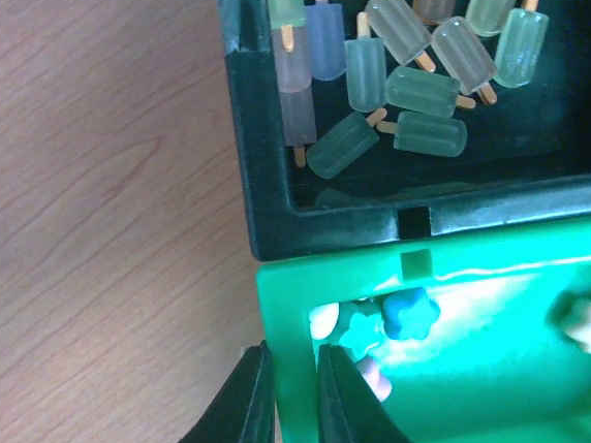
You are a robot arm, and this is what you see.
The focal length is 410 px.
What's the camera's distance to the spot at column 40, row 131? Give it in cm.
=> 15.2 centimeters
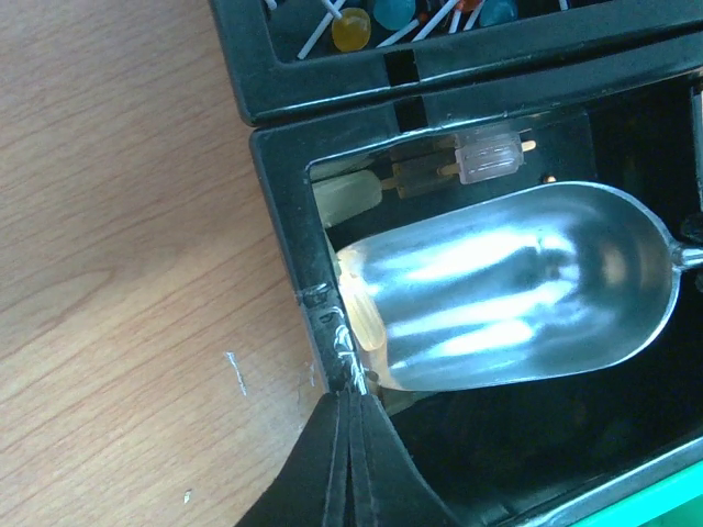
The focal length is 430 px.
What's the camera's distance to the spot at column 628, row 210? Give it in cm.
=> 11.8 centimeters
